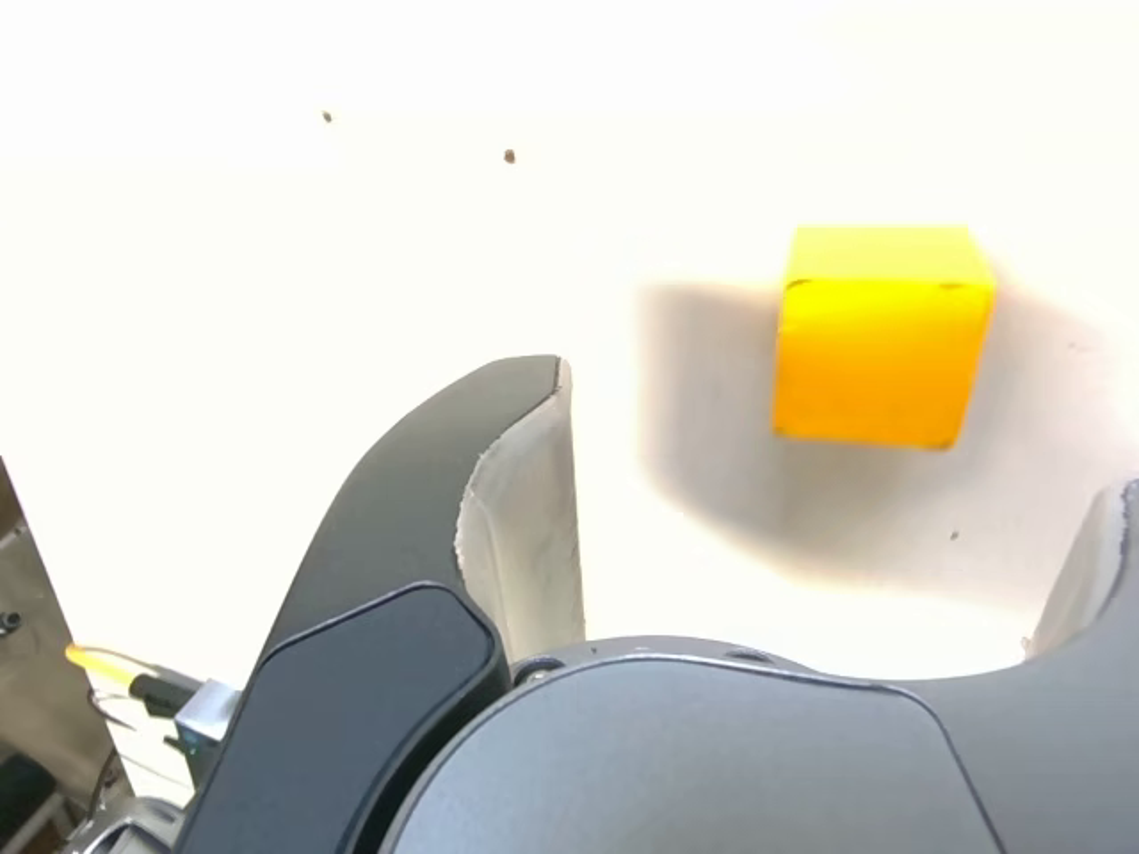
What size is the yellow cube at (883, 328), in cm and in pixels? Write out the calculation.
True size ≈ 5.3 cm
Edges: (874, 443), (892, 227)
Size in the image = √((892 - 874)² + (443 - 227)²) = 217 px
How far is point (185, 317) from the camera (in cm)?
26.5
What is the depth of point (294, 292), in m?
0.24
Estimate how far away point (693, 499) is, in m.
0.23
